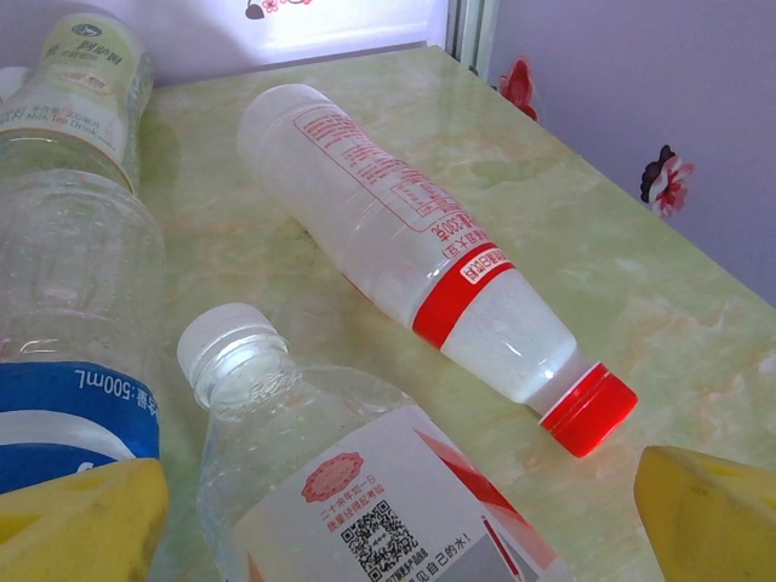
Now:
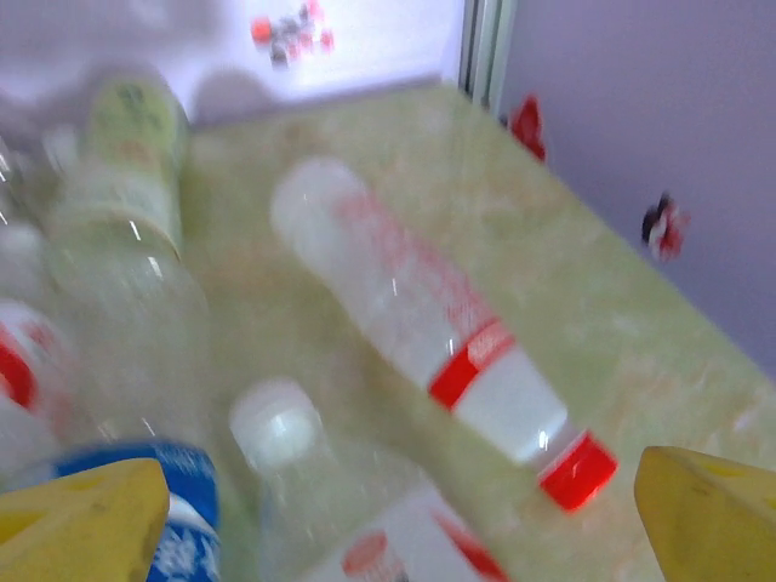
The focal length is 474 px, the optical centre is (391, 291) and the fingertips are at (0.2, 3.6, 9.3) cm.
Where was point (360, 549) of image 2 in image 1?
[328, 475]
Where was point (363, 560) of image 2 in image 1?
[331, 487]
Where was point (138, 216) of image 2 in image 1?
[83, 138]
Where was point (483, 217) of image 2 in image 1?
[473, 167]
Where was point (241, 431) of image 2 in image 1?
[188, 355]
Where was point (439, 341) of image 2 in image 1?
[426, 265]
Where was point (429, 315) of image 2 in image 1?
[415, 237]
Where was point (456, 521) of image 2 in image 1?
[449, 445]
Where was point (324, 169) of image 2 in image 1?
[293, 88]
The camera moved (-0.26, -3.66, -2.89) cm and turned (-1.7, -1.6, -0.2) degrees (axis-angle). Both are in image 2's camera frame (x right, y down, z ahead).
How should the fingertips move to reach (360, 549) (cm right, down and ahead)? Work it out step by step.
Match in image 1: (328, 475)
Lens distortion: small
Without the rotation = (328, 475) rotated by (1.7, 1.6, 0.2) degrees = (341, 458)
Shift in y = 458 - 549 = -91 px
Pixels from centre = 458 - 291 = 167 px
Depth = (focal length × move down - pixels from centre × move ahead) / shift = (474 × (-3.66) - 167 × (-2.89)) / (-91) = (-1734.84 - (-482.63)) / (-91) = -1252.21 / (-91) = 13.8 cm
Right of the camera = (x - centre x) × depth / focal length = (360 - 391) × 13.8 / 474 = -0.9 cm
Down from the camera = (y - centre y) × depth / focal length = (549 - 291) × 13.8 / 474 = 7.5 cm
Offset = (right, down, depth) - fingertips = (-0.9, 7.5, 13.8) - (0.2, 3.6, 9.3) = (-1.1, 3.9, 4.5) cm
Between the fingers? no
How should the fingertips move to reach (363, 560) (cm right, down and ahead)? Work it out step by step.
Match in image 1: (331, 487)
Lens distortion: small
Without the rotation = (331, 487) rotated by (1.7, 1.6, 0.2) degrees = (344, 470)
Shift in y = 470 - 560 = -90 px
Pixels from centre = 470 - 291 = 179 px
Depth = (focal length × move down - pixels from centre × move ahead) / shift = (474 × (-3.66) - 179 × (-2.89)) / (-90) = (-1734.84 - (-517.31)) / (-90) = -1217.53 / (-90) = 13.5 cm
Right of the camera = (x - centre x) × depth / focal length = (363 - 391) × 13.5 / 474 = -0.8 cm
Down from the camera = (y - centre y) × depth / focal length = (560 - 291) × 13.5 / 474 = 7.7 cm
Offset = (right, down, depth) - fingertips = (-0.8, 7.7, 13.5) - (0.2, 3.6, 9.3) = (-1.0, 4.1, 4.2) cm
Between the fingers? no
